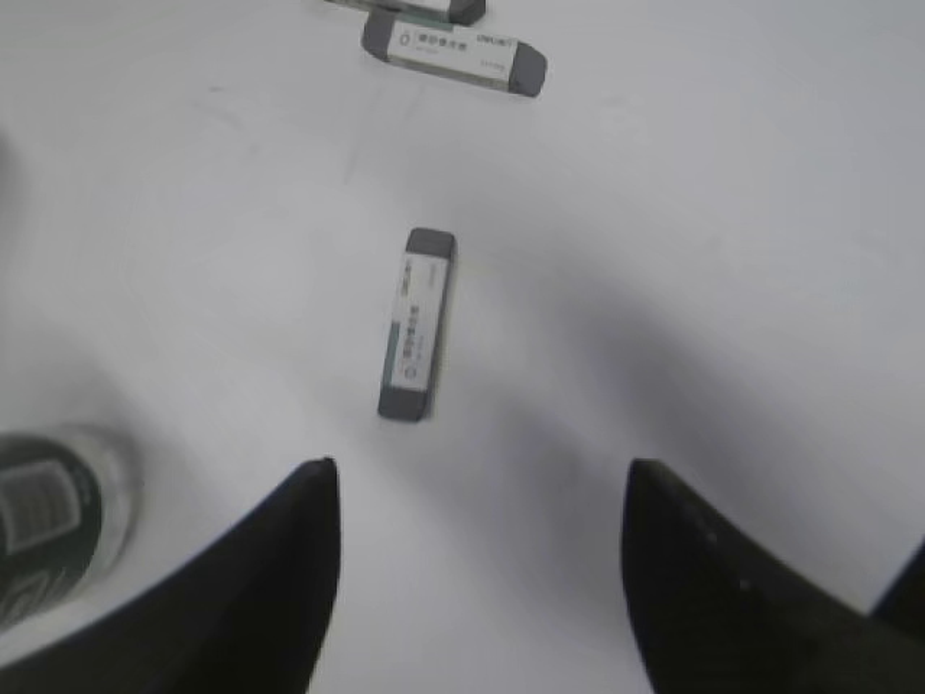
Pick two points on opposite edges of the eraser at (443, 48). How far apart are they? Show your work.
Physical size ~ 6.3 cm
Opposite edges: (364, 30), (545, 73)
Size in pixels = sqrt((545 - 364)**2 + (73 - 30)**2) = 186 px
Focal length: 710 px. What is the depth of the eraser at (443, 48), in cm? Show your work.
Distance = focal length * physical size / size in pixels = 710 * 6.3 / 186 = 24.0 cm
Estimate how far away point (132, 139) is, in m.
0.251
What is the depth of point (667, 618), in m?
0.097
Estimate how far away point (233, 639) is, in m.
0.072
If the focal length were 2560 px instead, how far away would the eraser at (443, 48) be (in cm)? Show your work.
Distance = focal length * physical size / size in pixels = 2560 * 6.3 / 186 = 86.7 cm
